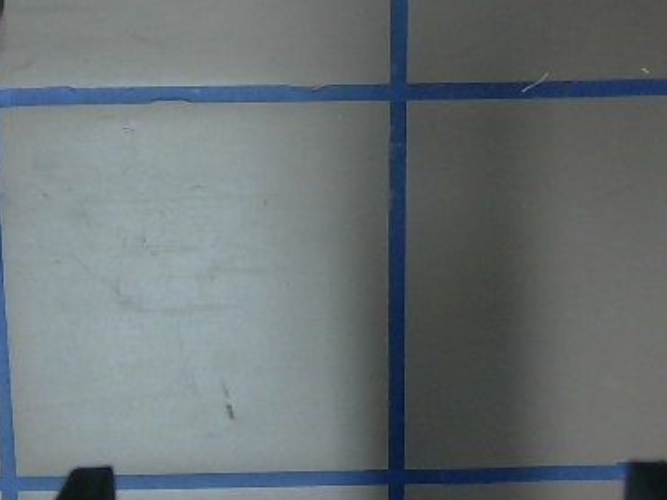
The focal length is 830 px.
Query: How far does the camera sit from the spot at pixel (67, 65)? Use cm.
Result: approx. 47.0 cm
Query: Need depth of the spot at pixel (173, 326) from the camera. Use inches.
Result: approx. 20.0 in
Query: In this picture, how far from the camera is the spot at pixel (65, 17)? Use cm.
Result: approx. 46.4 cm
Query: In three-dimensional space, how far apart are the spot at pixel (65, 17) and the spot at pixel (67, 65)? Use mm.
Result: approx. 28 mm
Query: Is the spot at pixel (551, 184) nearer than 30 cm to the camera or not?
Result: no
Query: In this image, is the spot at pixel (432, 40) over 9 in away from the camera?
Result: yes
